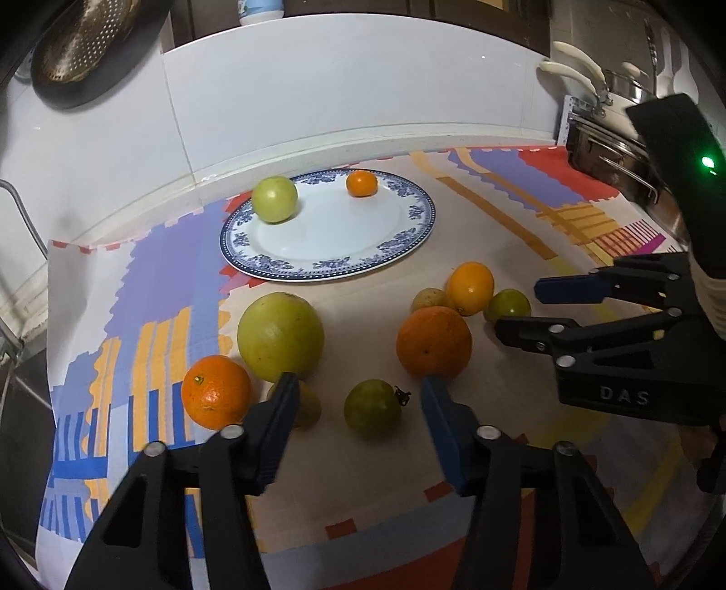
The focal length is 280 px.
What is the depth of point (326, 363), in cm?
16.4
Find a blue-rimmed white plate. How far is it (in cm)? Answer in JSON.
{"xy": [408, 246], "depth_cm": 21.5}
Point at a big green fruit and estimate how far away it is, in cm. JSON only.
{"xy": [281, 336], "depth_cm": 13.2}
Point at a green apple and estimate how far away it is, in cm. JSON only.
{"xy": [275, 199], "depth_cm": 25.1}
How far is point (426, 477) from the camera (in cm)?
11.6
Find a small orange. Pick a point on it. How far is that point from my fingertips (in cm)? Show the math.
Where the fingertips would meet: at (359, 380), depth ≈ 13.1 cm
Small orange: at (362, 183), depth ≈ 28.8 cm
Forward = object depth - fingertip depth = 28.8 - 13.1 = 15.7 cm
Right of the fingertips ≈ 0.3 cm
Down from the fingertips ≈ -17.3 cm
Total distance = √(forward² + right² + down²) = √(15.7² + 0.3² + (-17.3)²) = 23.4 cm
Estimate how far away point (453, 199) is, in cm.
29.5
